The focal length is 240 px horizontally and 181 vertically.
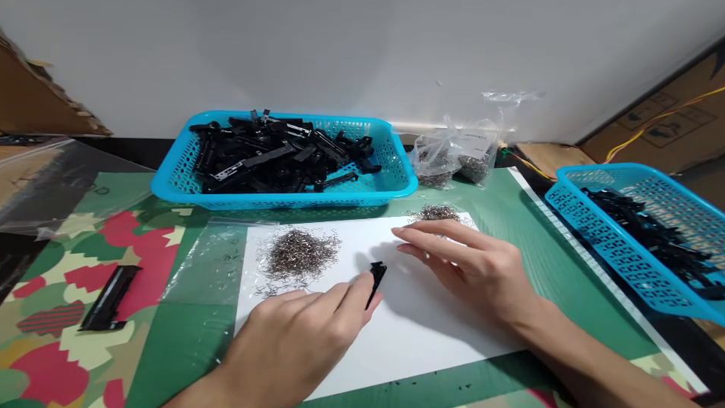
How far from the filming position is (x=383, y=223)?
316mm

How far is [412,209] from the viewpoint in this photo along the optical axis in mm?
342

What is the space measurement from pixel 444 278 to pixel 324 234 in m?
0.150

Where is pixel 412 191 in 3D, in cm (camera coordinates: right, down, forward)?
(6.2, -2.1, 29.5)

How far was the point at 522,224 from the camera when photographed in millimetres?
348

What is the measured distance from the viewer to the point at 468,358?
225mm

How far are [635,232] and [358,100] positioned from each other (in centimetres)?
47.4

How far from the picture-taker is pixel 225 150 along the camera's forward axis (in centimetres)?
30.6

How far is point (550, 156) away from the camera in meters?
0.483

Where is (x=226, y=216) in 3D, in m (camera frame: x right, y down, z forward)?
(-0.163, 0.020, 0.298)

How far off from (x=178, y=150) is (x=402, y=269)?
31.3 centimetres

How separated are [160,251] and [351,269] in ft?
0.656

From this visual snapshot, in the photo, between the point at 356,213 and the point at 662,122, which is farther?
the point at 662,122

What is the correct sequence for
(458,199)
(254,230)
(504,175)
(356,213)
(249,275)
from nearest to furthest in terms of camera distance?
(249,275), (254,230), (356,213), (458,199), (504,175)

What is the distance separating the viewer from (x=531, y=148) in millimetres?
494

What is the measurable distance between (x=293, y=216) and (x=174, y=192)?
0.125 metres

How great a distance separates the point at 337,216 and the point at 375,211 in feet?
0.173

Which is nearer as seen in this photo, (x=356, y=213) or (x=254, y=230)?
(x=254, y=230)

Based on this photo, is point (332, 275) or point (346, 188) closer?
point (332, 275)

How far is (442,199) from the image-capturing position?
36.5 centimetres

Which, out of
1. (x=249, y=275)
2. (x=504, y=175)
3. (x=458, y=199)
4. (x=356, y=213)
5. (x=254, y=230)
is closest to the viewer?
(x=249, y=275)

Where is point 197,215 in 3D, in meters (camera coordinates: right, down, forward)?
(-0.194, 0.018, 0.294)

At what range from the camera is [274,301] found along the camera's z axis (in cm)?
18.7
